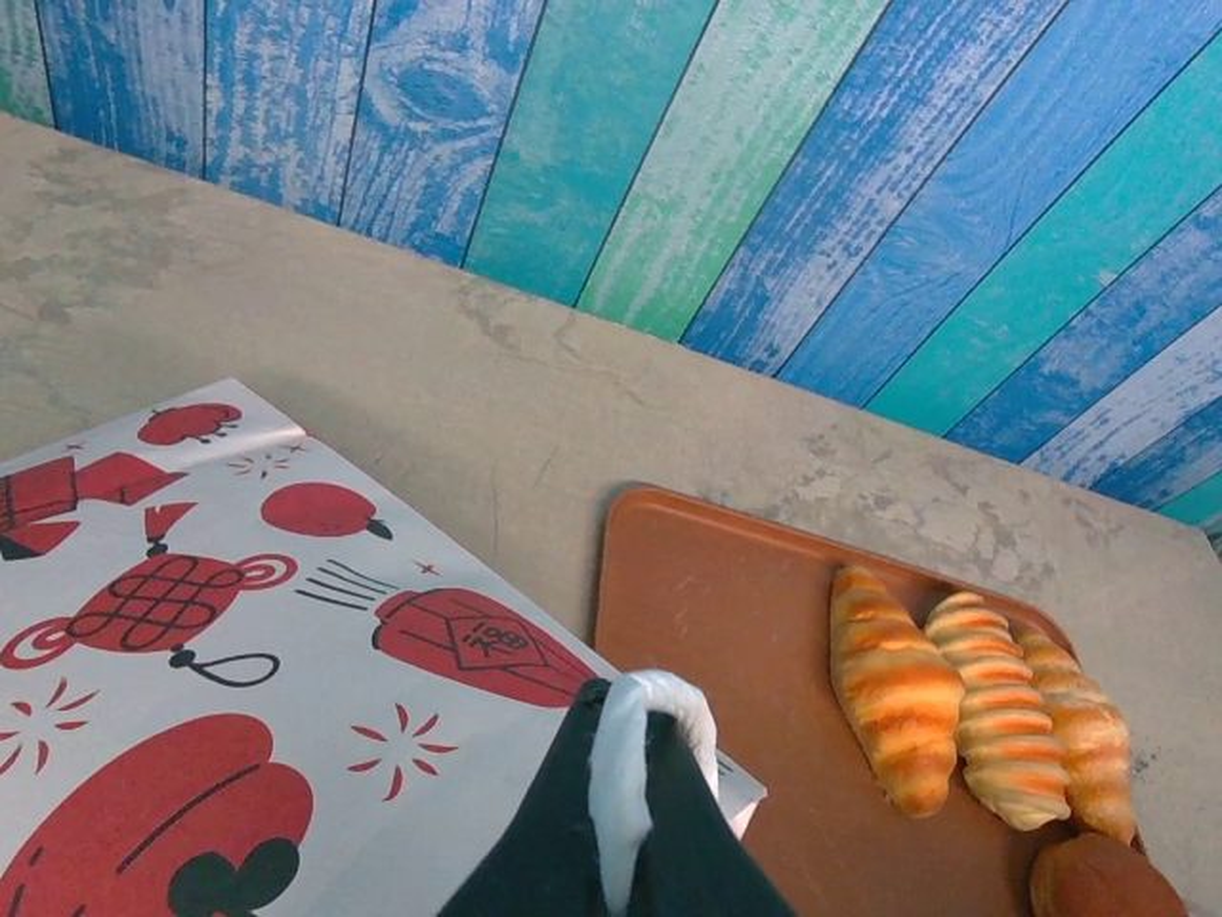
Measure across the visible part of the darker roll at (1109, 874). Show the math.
Real span ≈ 6.7 cm
Endpoints: (1032, 874), (1159, 874)
Span in pixels = 1159 - 1032 = 127 px
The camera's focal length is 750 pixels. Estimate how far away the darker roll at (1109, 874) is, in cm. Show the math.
Depth = focal length · real span / span in pixels = 750 · 6.7 / 127 = 39.6 cm
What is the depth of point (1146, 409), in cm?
68.1
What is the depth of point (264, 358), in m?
0.445
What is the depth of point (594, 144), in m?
0.510
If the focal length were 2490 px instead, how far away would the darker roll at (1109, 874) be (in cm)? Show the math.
Depth = focal length · real span / span in pixels = 2490 · 6.7 / 127 = 131.4 cm
